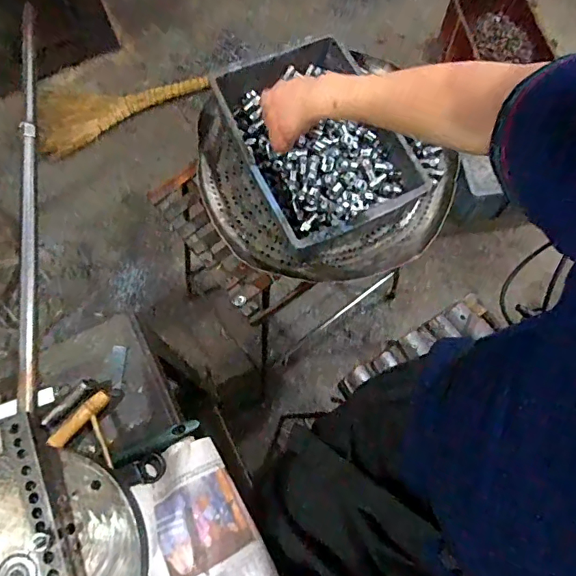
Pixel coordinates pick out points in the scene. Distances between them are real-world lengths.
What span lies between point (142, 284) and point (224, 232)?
78.5 cm

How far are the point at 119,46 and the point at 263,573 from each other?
1663 mm

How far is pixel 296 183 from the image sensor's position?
2.102 feet

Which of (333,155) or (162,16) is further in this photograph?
(162,16)

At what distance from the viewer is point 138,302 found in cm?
136.5

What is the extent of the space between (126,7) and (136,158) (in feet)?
1.836

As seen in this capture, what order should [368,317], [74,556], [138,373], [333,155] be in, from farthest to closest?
[368,317] → [333,155] → [138,373] → [74,556]

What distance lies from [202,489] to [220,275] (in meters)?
0.300

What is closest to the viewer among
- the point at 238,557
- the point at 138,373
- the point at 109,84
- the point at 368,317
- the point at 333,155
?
the point at 238,557

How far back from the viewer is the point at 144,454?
1.725ft

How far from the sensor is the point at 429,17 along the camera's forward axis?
1.765 m

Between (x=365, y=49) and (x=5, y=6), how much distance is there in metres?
1.126

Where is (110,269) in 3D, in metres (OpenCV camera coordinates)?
(-0.521, -0.055, 1.377)

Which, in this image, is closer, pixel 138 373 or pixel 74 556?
pixel 74 556

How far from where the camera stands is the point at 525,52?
146.5cm

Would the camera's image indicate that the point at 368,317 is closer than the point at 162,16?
Yes

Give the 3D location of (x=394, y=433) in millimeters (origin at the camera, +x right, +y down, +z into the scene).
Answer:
(119, 162, 522)

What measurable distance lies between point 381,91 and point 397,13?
160.3 centimetres

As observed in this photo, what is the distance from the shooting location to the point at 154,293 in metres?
1.387

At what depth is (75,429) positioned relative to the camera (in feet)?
1.676

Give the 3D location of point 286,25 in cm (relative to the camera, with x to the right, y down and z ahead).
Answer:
(-0.6, -104.0, 185.7)

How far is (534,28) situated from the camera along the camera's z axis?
149.1 centimetres

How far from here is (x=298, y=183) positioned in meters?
0.641
